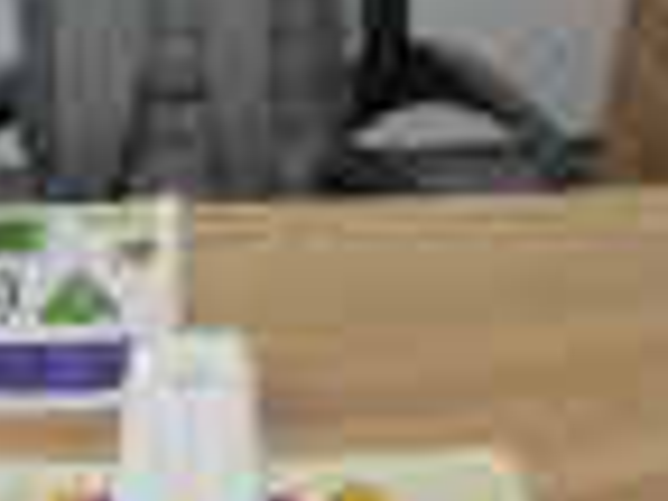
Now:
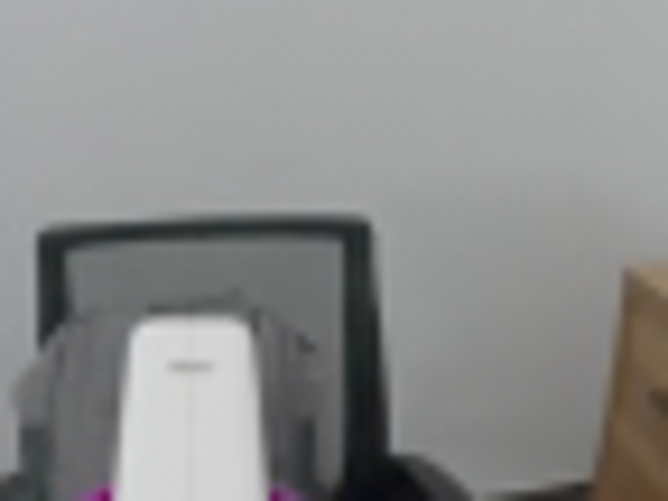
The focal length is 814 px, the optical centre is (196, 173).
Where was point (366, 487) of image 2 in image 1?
[386, 68]
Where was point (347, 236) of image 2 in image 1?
out of view
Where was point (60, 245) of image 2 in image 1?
out of view
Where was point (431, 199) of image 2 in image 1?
out of view
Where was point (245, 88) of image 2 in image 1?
out of view
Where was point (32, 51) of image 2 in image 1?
out of view
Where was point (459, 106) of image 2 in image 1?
out of view
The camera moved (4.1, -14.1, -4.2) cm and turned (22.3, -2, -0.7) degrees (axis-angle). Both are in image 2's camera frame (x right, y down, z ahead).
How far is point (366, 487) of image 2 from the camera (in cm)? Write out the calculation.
Same point in image 1: (386, 68)
Lens distortion: too large to triangulate
Depth by eye ≈ 91.7 cm
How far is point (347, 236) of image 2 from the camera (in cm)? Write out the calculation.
Same point in image 1: out of view, so can't triangulate
Depth by eye ≈ 98.1 cm
